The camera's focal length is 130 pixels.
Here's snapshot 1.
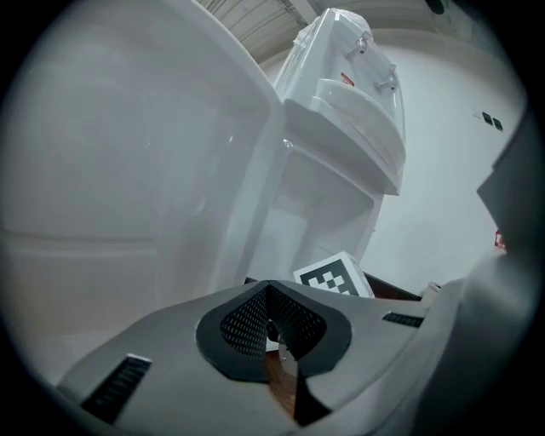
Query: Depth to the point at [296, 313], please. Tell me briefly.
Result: 6.9 cm, roughly.
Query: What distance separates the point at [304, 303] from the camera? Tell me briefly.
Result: I'd estimate 6.7 cm.
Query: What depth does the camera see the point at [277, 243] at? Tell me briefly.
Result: Depth: 36.7 cm.
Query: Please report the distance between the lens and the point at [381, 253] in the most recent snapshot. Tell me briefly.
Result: I'd estimate 54.9 cm.
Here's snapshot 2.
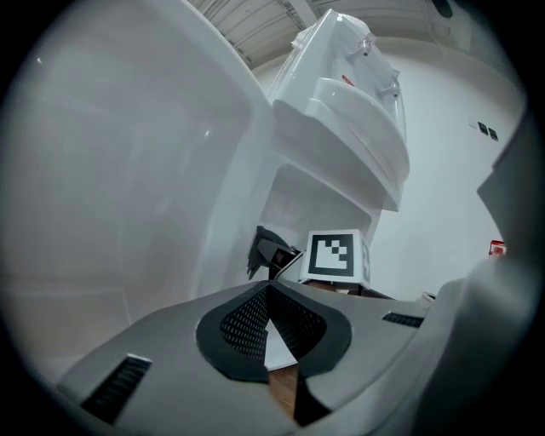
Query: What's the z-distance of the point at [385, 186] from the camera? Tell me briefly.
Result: It's about 15.2 cm away.
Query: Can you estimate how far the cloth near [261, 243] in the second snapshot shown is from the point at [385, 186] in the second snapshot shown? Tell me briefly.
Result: The distance is about 23.9 cm.
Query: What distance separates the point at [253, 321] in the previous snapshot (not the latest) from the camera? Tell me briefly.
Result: I'd estimate 7.7 cm.
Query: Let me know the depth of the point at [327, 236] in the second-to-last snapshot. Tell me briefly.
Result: Looks like 33.3 cm.
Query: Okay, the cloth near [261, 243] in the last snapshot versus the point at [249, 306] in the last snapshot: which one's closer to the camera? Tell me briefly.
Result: Going with the point at [249, 306] in the last snapshot.
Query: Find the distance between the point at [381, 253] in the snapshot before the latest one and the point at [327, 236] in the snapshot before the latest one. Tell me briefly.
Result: I'd say 50.8 cm.
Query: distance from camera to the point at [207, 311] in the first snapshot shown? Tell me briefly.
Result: It's roughly 5.9 cm from the lens.
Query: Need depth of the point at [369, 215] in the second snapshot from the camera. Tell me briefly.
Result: The point at [369, 215] in the second snapshot sits about 22.0 cm away.
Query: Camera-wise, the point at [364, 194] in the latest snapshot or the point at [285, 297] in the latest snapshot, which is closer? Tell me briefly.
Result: That's the point at [285, 297] in the latest snapshot.
